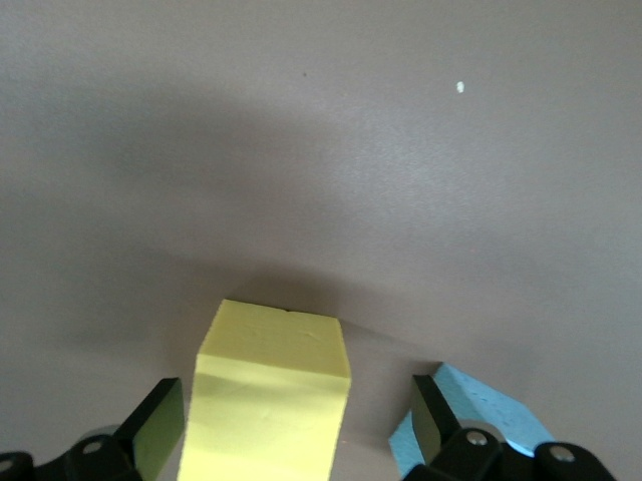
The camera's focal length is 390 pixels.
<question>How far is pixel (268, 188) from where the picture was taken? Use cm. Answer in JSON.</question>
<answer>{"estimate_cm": 19.2}</answer>
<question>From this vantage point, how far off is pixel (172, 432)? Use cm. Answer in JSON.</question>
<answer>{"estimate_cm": 13.8}</answer>
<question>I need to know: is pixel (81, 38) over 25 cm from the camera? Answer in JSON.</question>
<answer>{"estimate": false}</answer>
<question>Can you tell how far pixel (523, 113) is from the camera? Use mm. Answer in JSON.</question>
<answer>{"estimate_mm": 192}</answer>
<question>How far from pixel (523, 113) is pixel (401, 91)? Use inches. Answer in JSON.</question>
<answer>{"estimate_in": 2.5}</answer>
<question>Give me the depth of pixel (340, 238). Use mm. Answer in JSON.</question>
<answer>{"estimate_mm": 200}</answer>
